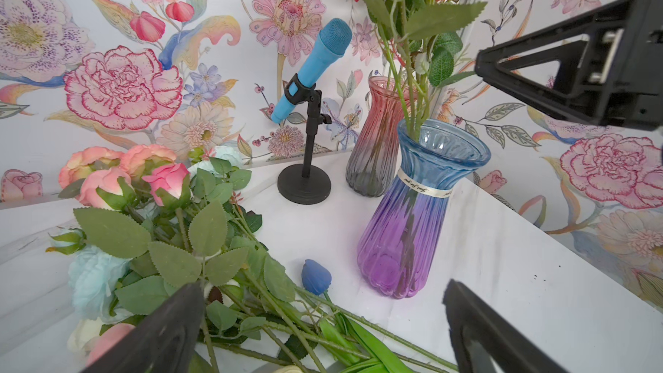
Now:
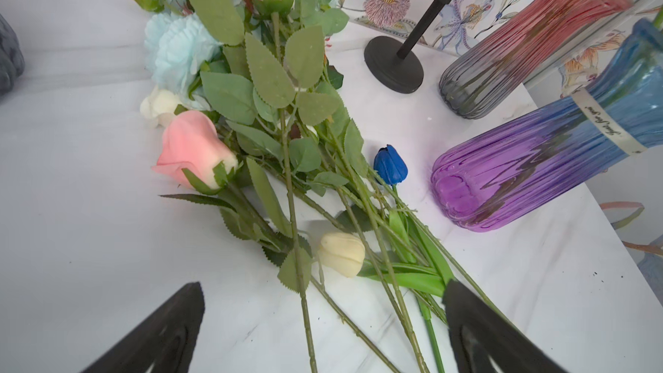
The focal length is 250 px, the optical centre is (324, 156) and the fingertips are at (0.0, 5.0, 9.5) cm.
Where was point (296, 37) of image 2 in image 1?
[196, 220]
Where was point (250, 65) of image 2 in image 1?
[157, 264]
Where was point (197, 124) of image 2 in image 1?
[117, 335]
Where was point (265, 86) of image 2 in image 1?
[173, 274]
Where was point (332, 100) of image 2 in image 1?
[243, 250]
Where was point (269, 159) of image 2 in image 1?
[195, 332]
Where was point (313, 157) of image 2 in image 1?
[228, 314]
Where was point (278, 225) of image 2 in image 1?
out of view
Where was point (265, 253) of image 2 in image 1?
out of view
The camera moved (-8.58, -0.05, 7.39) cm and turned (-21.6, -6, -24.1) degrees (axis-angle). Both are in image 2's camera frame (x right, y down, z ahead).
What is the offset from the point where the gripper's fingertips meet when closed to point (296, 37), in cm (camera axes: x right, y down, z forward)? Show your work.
In image 1: (196, 220)
Lens distortion: small
Without the rotation = (196, 220) rotated by (21.6, 6, 24.1) degrees = (231, 76)
Disparity in x = 231 - 296 = -65 px
Pixels from centre = 231 - 324 = -93 px
Depth = (focal length * move right - pixels from centre * move ahead) / disparity = (250 * (-8.58) - (-93) * 7.39) / (-65) = (-2145 - (-687.27)) / (-65) = -1457.73 / (-65) = 22.4 cm
Right of the camera ≈ -2.5 cm
Down from the camera ≈ -9.9 cm
From the fingertips = (right, down, depth) - fingertips = (-2.5, -9.9, 22.4) - (0.0, 5.0, 9.5) = (-2.5, -14.9, 12.9) cm
Would closing now pinch that exact spot? no
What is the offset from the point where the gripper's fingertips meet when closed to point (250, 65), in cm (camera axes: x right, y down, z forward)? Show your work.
In image 1: (157, 264)
Lens distortion: small
Without the rotation = (157, 264) rotated by (21.6, 6, 24.1) degrees = (189, 100)
Disparity in x = 189 - 250 = -61 px
Pixels from centre = 189 - 324 = -135 px
Depth = (focal length * move right - pixels from centre * move ahead) / disparity = (250 * (-8.58) - (-135) * 7.39) / (-61) = (-2145 - (-997.65)) / (-61) = -1147.35 / (-61) = 18.8 cm
Right of the camera ≈ -5.5 cm
Down from the camera ≈ -6.4 cm
From the fingertips = (right, down, depth) - fingertips = (-5.5, -6.4, 18.8) - (0.0, 5.0, 9.5) = (-5.5, -11.4, 9.3) cm
Would closing now pinch that exact spot? no
